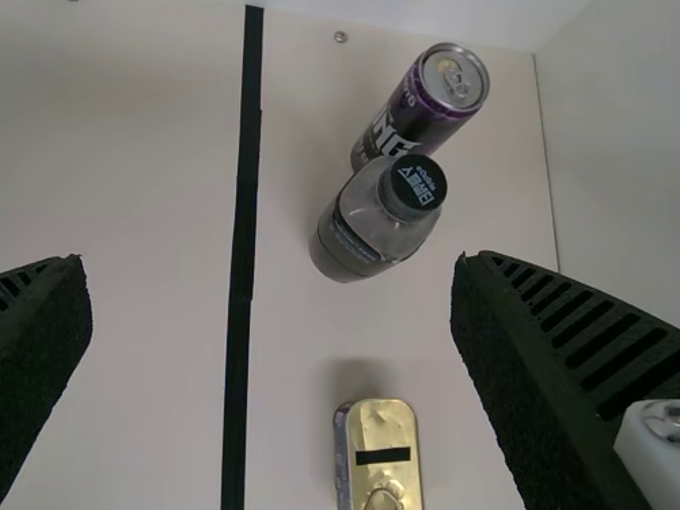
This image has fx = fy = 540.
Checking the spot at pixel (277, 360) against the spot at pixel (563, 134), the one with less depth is the spot at pixel (277, 360).
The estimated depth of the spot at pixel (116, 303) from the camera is 41 centimeters.
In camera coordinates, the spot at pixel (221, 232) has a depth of 45 centimeters.
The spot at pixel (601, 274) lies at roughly 49 centimeters from the camera.
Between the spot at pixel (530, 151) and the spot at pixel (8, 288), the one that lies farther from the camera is the spot at pixel (530, 151).
